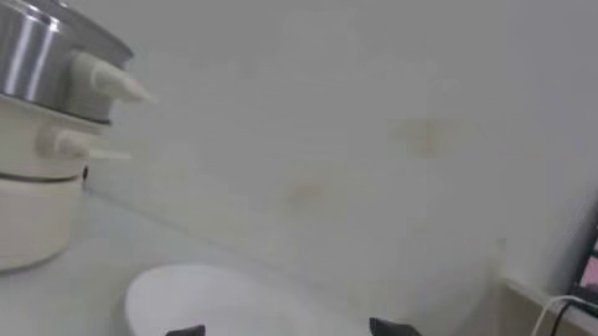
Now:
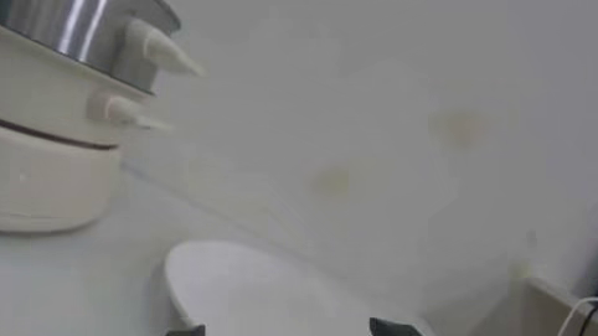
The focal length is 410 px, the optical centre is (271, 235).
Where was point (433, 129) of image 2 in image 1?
[400, 138]
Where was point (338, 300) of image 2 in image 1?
[312, 315]
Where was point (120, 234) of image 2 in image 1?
[86, 265]
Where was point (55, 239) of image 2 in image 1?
[14, 276]
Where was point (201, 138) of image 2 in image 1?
[170, 159]
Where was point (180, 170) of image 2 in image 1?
[151, 192]
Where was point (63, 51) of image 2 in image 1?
[10, 92]
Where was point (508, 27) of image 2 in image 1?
[464, 36]
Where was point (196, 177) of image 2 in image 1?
[167, 198]
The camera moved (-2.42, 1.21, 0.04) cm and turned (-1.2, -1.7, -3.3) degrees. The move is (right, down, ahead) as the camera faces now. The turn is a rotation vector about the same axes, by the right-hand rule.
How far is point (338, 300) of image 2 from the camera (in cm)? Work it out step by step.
Match in image 1: (312, 315)
Lens distortion: small
With the camera's turn undone = (312, 315) rotated by (1.2, 1.7, 3.3) degrees = (320, 309)
Parallax in x = 320 − 338 = -18 px
Pixels from centre = 320 − 271 = 49 px
Depth = (focal length × move right − pixels from centre × move ahead) ÷ parallax = (410 × (-2.42) − 49 × 0.04) ÷ (-18) = (-992.2 − 1.96) ÷ (-18) = -994.16 ÷ (-18) = 55.2 cm
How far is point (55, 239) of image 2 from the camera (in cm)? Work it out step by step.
Match in image 1: (14, 276)
Lens distortion: small
With the camera's turn undone = (14, 276) rotated by (1.2, 1.7, 3.3) degrees = (29, 252)
Parallax in x = 29 − 55 = -26 px
Pixels from centre = 29 − 271 = -242 px
Depth = (focal length × move right − pixels from centre × move ahead) ÷ parallax = (410 × (-2.42) − (-242) × 0.04) ÷ (-26) = (-992.2 − (-9.68)) ÷ (-26) = -982.52 ÷ (-26) = 37.8 cm
